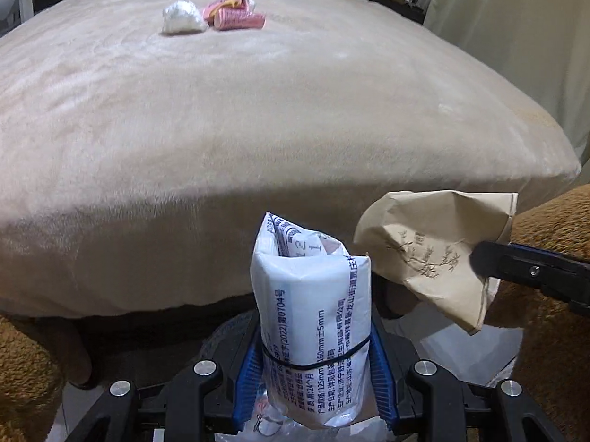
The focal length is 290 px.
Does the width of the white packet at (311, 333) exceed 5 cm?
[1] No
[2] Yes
1

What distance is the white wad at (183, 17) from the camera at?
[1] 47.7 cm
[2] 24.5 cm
2

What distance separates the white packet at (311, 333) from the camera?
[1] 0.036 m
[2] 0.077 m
2

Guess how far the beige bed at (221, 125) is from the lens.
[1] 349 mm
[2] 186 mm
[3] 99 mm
2

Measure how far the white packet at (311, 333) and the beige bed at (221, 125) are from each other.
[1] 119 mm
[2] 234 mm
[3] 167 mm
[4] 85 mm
3

